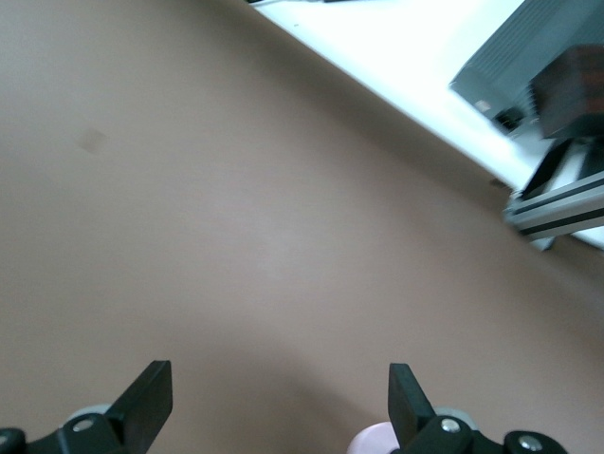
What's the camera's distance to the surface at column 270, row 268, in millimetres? The depth is 454 mm.
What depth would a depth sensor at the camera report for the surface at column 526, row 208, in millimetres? I'd say 445 mm.
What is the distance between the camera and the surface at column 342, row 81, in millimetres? It's 498 mm away.
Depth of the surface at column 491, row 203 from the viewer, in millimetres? That's 475 mm.
